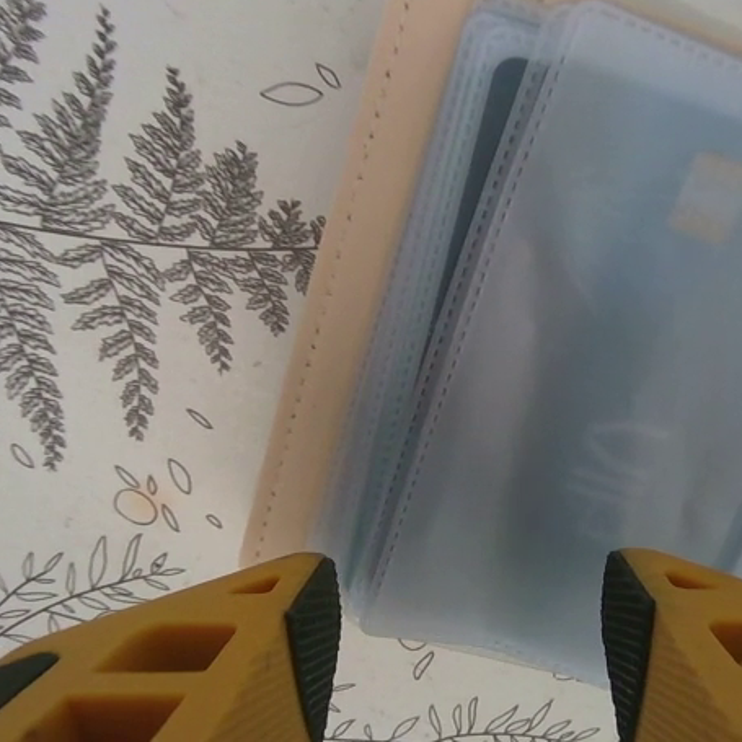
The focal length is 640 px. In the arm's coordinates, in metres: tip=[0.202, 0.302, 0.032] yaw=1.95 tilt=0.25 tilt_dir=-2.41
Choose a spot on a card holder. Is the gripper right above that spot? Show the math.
Card holder: at (374, 269)
Where the gripper would land: (480, 526)
Offset right in the image: about -0.017 m
Offset up in the image: about 0.043 m
Image right, in the arm's axes = (cos(yaw), sin(yaw)) = (cos(1.95), sin(1.95)) = (-0.370, 0.929)
Image up, in the arm's axes = (-sin(yaw), cos(yaw)) = (-0.929, -0.370)
Move = offset right * image right + offset up * image up = -0.017 * (-0.370, 0.929) + 0.043 * (-0.929, -0.370) = (-0.034, -0.032) m
Target = tip + move = (0.202, 0.302) + (-0.034, -0.032) = (0.168, 0.270) m
Distance to move = sqrt((-0.034)^2 + (-0.032)^2) = 0.047 m
Lined up (within 0.02 m)? 0.047 >= 0.02, so no
